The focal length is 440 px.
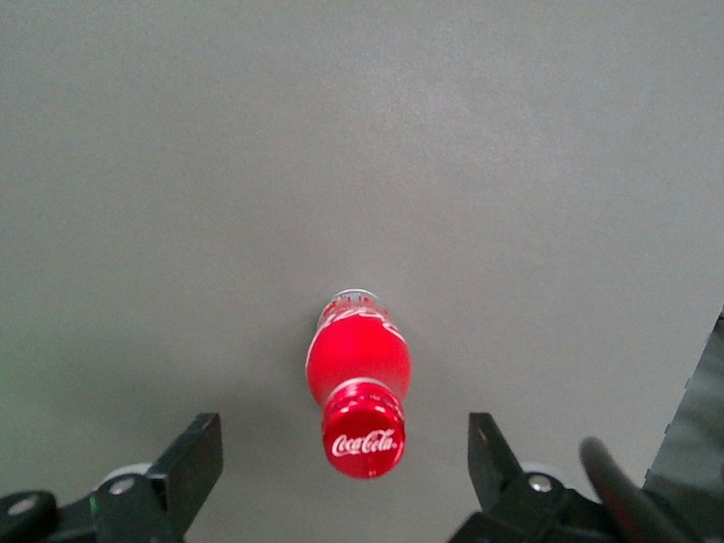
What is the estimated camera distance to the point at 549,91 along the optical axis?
32.1 cm

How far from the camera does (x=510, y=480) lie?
0.328 ft

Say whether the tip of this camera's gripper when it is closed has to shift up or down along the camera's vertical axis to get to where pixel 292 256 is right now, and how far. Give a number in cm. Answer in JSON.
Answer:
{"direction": "up", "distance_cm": 6.5}

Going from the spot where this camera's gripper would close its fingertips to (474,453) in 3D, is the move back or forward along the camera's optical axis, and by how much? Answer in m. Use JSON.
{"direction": "back", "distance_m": 0.030}

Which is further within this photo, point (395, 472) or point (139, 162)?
point (395, 472)

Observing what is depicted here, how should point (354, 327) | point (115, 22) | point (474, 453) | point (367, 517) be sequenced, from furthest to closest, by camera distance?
1. point (367, 517)
2. point (115, 22)
3. point (354, 327)
4. point (474, 453)

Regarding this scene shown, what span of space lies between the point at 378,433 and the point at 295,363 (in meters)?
0.174

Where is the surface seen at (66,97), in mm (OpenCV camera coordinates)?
(-208, -120, 298)

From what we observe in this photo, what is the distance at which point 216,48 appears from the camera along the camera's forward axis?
30.2cm

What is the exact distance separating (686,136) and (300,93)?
29.4 cm

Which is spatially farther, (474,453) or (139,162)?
(139,162)

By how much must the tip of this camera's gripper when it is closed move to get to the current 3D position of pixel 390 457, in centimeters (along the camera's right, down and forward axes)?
(1.9, 1.6, 0.6)

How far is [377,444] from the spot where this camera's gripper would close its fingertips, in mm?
18

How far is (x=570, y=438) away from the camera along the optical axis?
0.345m

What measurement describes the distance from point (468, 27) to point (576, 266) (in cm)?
19.5

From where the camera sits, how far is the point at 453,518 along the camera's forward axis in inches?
13.48

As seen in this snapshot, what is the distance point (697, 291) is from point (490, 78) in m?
0.235

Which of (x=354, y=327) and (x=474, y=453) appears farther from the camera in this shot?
(x=354, y=327)

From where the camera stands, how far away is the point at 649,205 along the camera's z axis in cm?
33.4

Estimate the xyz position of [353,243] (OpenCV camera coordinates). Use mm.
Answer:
(-10, -21, 320)

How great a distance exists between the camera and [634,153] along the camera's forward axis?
0.330 metres

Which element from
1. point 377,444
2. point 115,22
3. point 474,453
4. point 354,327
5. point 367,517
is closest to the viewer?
point 474,453

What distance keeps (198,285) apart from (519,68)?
284 millimetres

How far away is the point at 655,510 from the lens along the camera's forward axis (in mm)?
85

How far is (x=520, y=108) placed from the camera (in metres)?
0.321

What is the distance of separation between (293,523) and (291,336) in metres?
0.146

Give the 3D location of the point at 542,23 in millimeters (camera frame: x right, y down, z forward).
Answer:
(129, -183, 317)
